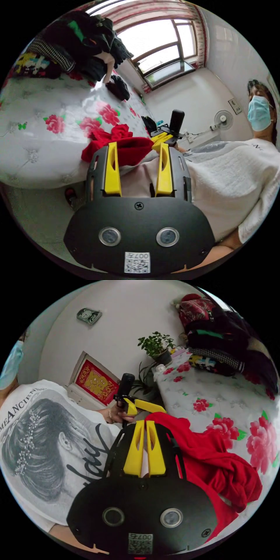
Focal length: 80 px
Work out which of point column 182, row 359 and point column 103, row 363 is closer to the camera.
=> Looks like point column 182, row 359.
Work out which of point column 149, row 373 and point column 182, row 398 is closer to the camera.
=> Looks like point column 182, row 398.
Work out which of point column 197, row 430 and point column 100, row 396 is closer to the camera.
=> Looks like point column 197, row 430.
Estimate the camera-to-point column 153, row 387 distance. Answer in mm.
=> I'd estimate 1233 millimeters.
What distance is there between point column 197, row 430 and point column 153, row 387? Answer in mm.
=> The distance is about 1141 millimeters.
